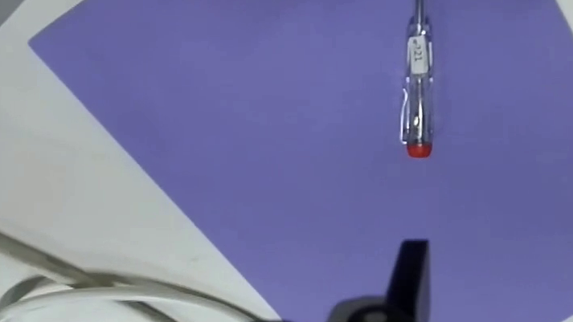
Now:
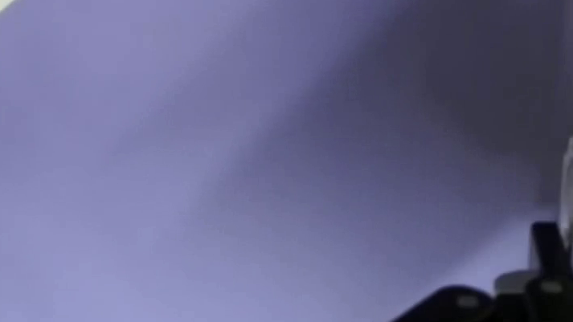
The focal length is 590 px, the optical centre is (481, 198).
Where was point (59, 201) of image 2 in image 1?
[171, 80]
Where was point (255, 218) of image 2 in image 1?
[292, 95]
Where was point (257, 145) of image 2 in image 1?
[295, 51]
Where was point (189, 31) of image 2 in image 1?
out of view
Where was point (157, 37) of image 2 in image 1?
out of view
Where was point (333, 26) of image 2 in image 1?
out of view
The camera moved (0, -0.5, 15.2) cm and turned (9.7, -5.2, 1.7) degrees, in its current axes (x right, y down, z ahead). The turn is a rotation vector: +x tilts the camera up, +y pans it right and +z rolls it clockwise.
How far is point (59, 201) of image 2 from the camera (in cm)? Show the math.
In image 1: (171, 80)
Lens distortion: small
With the camera's turn undone = (171, 80) rotated by (-9.7, 5.2, -1.7) degrees = (239, 192)
Disparity in x = 239 - 59 = 180 px
Pixels from centre = 239 - 481 = -242 px
Depth = (focal length * move right - pixels from centre * move ahead) / disparity = (590 * 0 - (-242) * 15.2) / 180 = (0 - (-3678.4)) / 180 = 3678.4 / 180 = 20.4 cm
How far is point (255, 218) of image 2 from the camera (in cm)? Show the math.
In image 1: (292, 95)
Lens distortion: small
With the camera's turn undone = (292, 95) rotated by (-9.7, 5.2, -1.7) degrees = (350, 202)
Disparity in x = 350 - 255 = 95 px
Pixels from centre = 350 - 481 = -131 px
Depth = (focal length * move right - pixels from centre * move ahead) / disparity = (590 * 0 - (-131) * 15.2) / 95 = (0 - (-1991.2)) / 95 = 1991.2 / 95 = 21.0 cm
